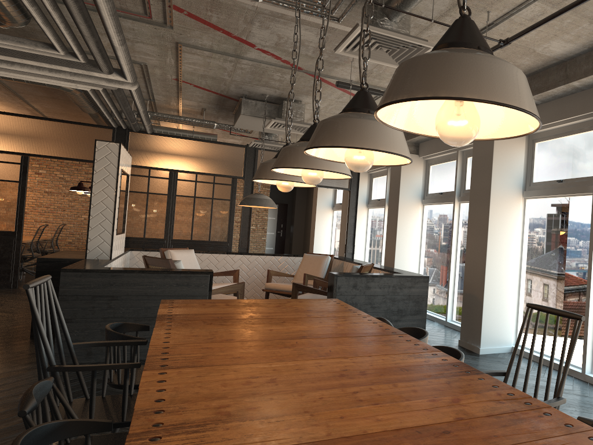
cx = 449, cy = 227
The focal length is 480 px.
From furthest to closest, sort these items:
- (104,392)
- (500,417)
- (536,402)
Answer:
(104,392), (536,402), (500,417)

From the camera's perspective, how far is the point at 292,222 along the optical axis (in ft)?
50.8

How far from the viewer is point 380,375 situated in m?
1.75

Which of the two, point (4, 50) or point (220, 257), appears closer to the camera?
point (4, 50)

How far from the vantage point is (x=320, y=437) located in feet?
3.92

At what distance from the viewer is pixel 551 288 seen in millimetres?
5340

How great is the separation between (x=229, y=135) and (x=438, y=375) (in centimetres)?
958

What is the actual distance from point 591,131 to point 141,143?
23.6 ft

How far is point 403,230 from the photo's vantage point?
8.06 m

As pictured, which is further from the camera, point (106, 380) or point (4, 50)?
point (4, 50)

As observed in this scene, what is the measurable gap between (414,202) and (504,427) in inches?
272

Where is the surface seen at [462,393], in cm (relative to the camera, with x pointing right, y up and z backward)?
(5, -56, -161)

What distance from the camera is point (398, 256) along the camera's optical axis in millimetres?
8019

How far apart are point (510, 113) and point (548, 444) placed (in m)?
0.85

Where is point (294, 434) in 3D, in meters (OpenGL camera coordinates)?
(-0.38, -0.52, -1.20)

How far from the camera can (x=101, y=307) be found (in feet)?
14.0

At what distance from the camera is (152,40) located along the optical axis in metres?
4.88

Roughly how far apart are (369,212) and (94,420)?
30.6 feet

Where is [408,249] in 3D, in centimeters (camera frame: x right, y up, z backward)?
(-68, -37, -810)

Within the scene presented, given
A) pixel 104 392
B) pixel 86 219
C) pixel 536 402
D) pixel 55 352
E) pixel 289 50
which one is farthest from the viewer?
pixel 86 219

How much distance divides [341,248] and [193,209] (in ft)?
9.85

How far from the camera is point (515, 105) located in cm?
91
